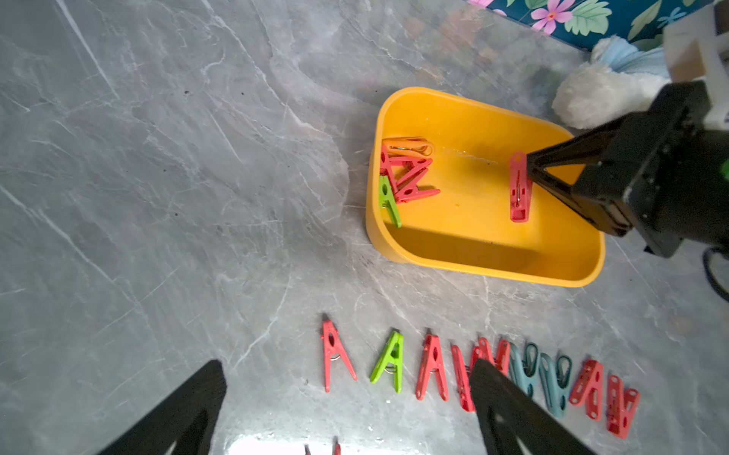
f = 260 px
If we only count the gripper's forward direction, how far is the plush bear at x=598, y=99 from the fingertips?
approx. 28.3 cm
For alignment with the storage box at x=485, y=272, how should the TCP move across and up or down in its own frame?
11.2 cm to the right, 4.1 cm down
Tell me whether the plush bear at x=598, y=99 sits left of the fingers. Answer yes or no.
no
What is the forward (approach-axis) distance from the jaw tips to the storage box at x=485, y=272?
approx. 11.5 cm
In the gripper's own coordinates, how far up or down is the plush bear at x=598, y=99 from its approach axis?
8.0 cm up
